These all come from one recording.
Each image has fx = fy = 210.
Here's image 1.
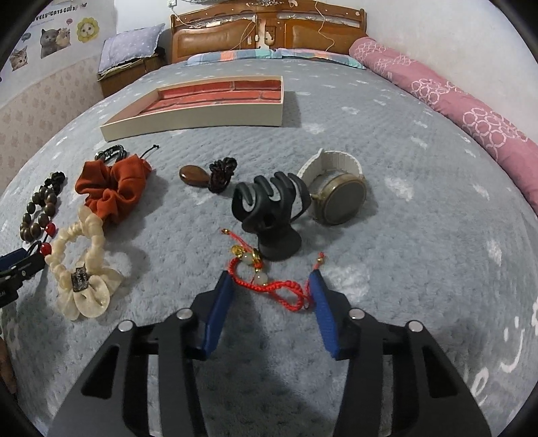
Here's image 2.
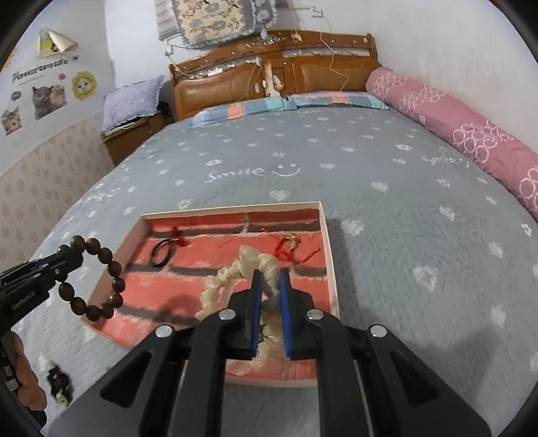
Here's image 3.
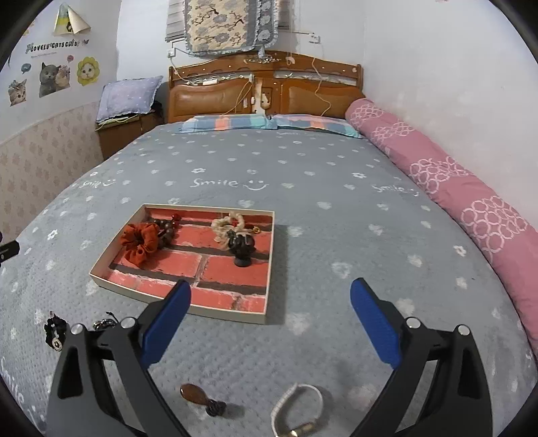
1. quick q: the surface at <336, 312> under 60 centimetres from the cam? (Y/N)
Y
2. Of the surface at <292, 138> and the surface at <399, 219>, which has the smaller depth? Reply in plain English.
Between the surface at <292, 138> and the surface at <399, 219>, the one more in the foreground is the surface at <399, 219>.
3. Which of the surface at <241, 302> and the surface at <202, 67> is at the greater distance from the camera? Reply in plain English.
Comparing the surface at <202, 67> and the surface at <241, 302>, the more distant object is the surface at <202, 67>.
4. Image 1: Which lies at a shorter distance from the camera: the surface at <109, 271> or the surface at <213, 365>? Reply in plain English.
Between the surface at <109, 271> and the surface at <213, 365>, the one more in the foreground is the surface at <213, 365>.
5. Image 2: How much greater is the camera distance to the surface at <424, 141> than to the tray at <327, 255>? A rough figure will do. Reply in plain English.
The distance from the camera to the surface at <424, 141> minus the distance to the tray at <327, 255> comes out to 32 centimetres.
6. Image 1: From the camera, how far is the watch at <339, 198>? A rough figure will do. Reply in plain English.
The camera sees the watch at <339, 198> at a depth of 14 centimetres.
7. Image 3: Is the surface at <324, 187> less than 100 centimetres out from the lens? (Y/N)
Y
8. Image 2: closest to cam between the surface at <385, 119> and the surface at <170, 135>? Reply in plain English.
Between the surface at <170, 135> and the surface at <385, 119>, the nearer to the camera turns out to be the surface at <385, 119>.
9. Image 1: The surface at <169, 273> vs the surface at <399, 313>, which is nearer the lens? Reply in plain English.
The nearer to the camera, of the surface at <169, 273> and the surface at <399, 313>, is the surface at <399, 313>.
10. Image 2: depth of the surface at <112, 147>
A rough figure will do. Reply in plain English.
The surface at <112, 147> sits 144 centimetres from the camera.
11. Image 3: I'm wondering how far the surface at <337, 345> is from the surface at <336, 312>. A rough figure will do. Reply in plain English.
The straight-line distance between the surface at <336, 312> and the surface at <337, 345> is 6 centimetres.
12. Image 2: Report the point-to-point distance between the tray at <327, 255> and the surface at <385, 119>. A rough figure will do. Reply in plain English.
Taking depth into account, the tray at <327, 255> and the surface at <385, 119> are 95 centimetres apart.
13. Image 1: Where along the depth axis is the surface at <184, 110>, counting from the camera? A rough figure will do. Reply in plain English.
The distance between the lens and the surface at <184, 110> is 25 centimetres.
